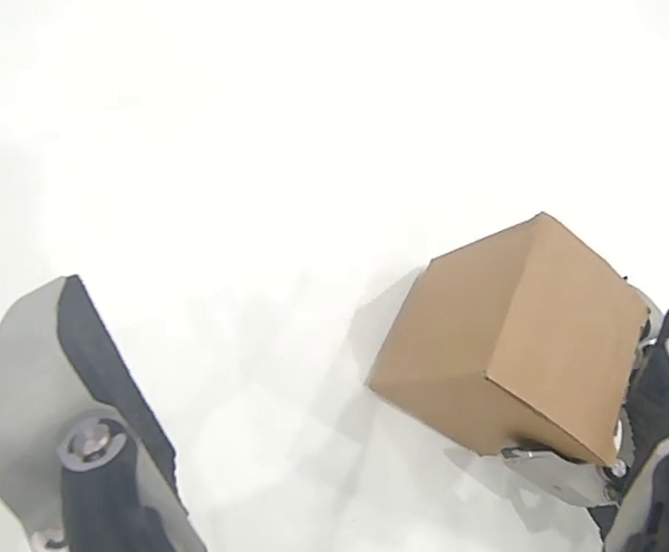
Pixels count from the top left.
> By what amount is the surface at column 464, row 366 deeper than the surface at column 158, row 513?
roughly 0.134 metres
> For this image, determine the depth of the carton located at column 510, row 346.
roughly 0.201 metres
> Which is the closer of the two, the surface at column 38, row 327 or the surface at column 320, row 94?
the surface at column 38, row 327
